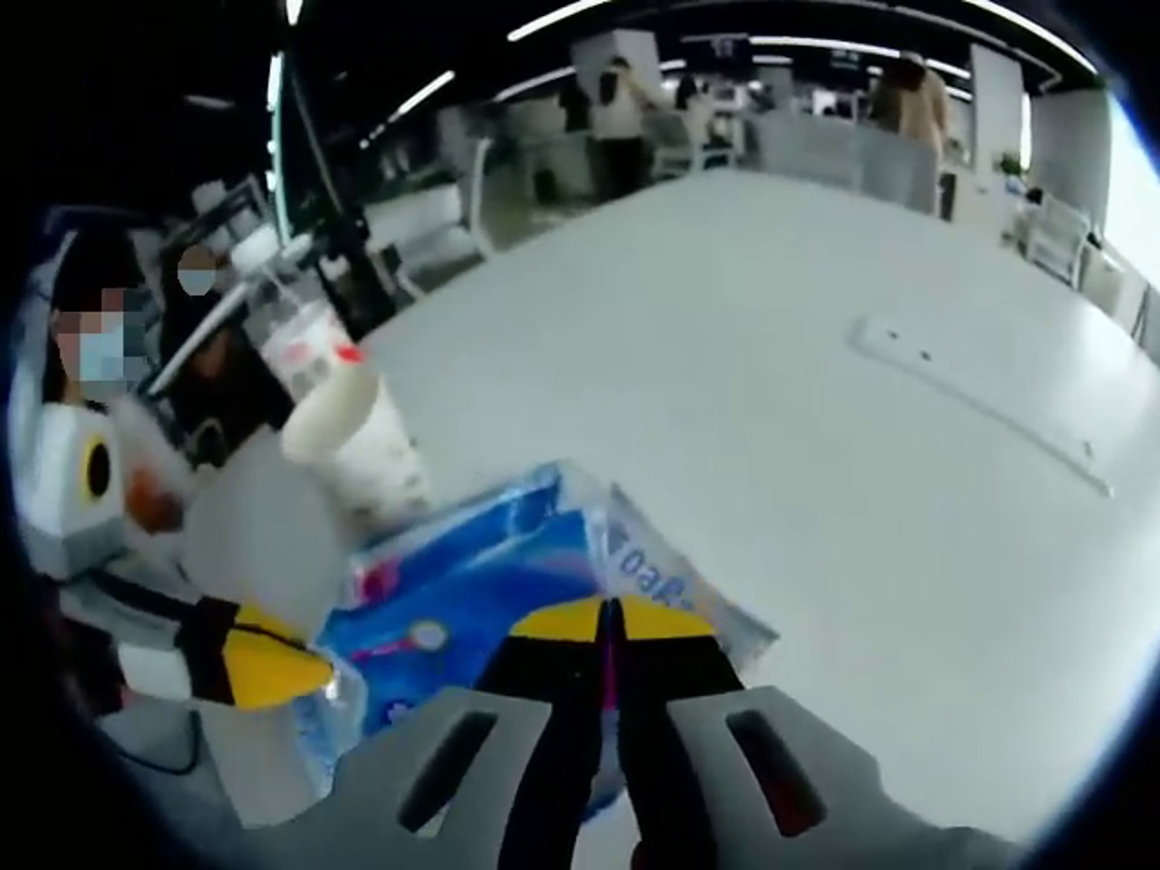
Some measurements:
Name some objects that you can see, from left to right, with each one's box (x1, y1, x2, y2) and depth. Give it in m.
- white paper cup: [259, 301, 353, 401], 0.166 m
- white paper cup: [281, 362, 430, 531], 0.178 m
- blue plastic package: [294, 462, 776, 817], 0.131 m
- white chair: [397, 140, 497, 272], 1.469 m
- white chair: [643, 112, 736, 179], 2.196 m
- white chair: [752, 111, 861, 192], 0.593 m

